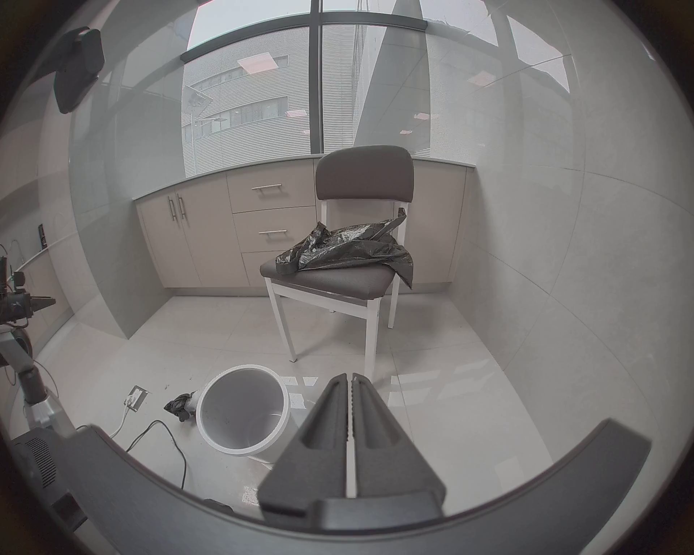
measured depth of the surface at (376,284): 41.3 cm
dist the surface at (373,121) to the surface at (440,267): 109.5 cm
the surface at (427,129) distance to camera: 109.3 cm
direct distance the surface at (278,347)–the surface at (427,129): 169.9 cm
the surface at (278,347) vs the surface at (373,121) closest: The surface at (278,347)
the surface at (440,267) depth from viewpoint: 102.1 cm
